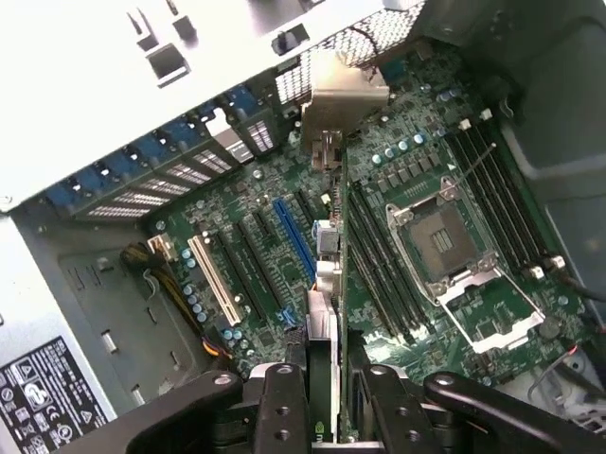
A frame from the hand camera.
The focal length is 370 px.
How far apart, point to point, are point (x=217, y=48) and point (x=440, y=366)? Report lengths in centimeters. I get 36.1 cm.
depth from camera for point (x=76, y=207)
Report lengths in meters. Roughly 0.232 m.
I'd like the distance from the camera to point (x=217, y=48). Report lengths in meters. Its depth is about 0.351 m.
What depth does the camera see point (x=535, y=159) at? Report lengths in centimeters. I'd estimate 31.4 cm.
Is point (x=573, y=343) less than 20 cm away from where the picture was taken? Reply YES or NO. NO
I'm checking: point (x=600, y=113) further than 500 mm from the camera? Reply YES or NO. NO
